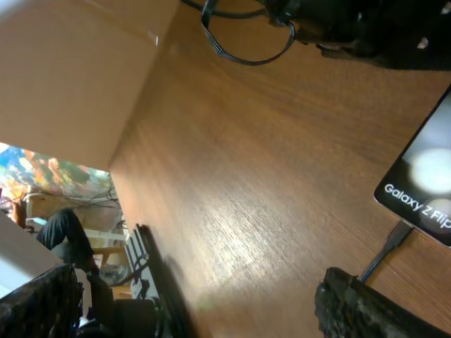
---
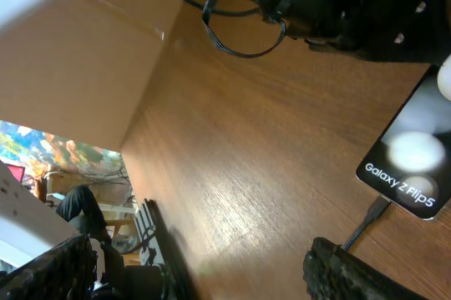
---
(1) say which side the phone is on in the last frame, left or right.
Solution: right
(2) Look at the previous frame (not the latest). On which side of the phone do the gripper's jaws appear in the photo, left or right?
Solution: left
